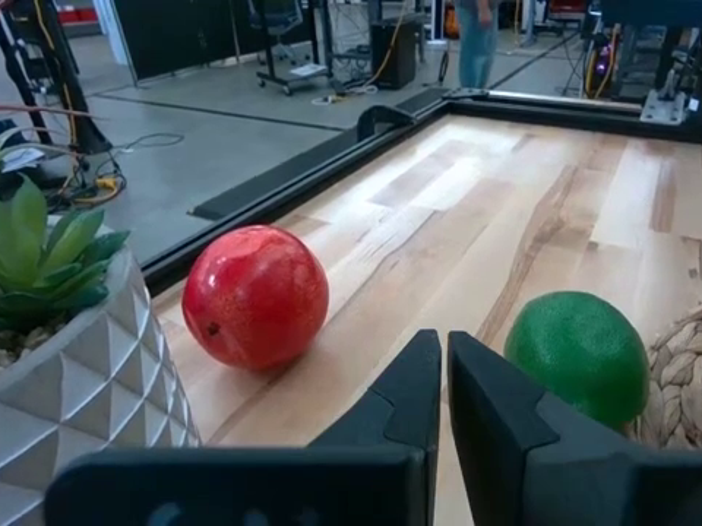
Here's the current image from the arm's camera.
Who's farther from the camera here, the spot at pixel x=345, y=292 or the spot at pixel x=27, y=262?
The spot at pixel x=345, y=292, by depth.
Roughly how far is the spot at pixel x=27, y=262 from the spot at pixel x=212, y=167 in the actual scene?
Estimated: 125.8 inches.
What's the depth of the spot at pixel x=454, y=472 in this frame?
It's 8.4 inches away.
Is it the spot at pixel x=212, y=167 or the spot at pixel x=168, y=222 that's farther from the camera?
The spot at pixel x=212, y=167 lies farther out.
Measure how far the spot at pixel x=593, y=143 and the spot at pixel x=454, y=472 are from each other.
Estimated: 21.3 inches.
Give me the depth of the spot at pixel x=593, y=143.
Around 23.7 inches.
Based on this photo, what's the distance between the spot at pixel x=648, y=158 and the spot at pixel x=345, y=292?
The distance is about 17.5 inches.
